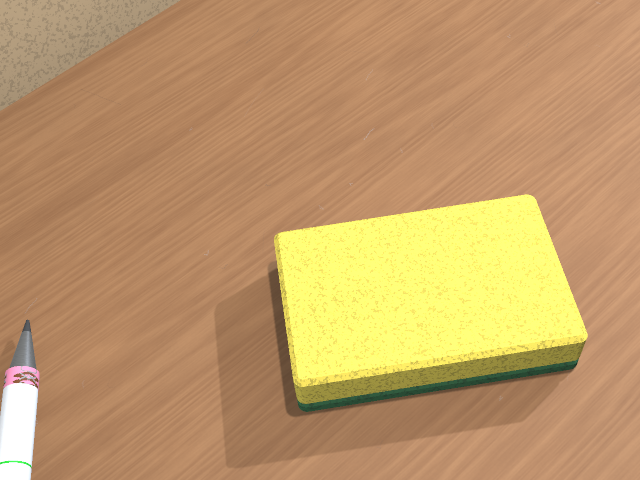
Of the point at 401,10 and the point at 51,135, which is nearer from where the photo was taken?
the point at 51,135

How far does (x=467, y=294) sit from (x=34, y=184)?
0.213 meters

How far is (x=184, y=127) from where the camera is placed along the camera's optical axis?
0.416 metres

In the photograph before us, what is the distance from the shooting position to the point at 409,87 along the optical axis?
16.62 inches

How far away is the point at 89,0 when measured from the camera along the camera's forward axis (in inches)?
16.99

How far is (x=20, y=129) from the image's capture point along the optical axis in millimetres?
422

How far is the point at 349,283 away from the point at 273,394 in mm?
52

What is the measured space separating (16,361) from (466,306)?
6.92 inches

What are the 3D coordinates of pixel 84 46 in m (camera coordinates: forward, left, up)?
(0.446, 0.125, 0.102)

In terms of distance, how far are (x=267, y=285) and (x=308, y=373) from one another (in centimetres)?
6.3

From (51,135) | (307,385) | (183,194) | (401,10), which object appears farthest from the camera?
(401,10)

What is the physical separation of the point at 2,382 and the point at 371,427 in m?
0.149

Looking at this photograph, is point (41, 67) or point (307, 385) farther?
point (41, 67)

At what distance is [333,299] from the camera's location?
1.057ft

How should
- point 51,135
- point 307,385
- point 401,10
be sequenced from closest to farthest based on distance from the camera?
point 307,385 < point 51,135 < point 401,10

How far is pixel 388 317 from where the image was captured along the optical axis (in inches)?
12.44

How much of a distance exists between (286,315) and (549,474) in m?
0.111

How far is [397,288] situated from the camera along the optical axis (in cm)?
32.3

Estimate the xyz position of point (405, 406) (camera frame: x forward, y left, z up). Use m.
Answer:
(0.320, -0.033, -0.063)

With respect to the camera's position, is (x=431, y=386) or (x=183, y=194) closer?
(x=431, y=386)

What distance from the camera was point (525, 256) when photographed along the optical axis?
0.328 meters

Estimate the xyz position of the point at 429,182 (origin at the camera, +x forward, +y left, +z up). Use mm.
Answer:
(385, -50, 26)

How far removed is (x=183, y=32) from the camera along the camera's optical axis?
1.504 feet
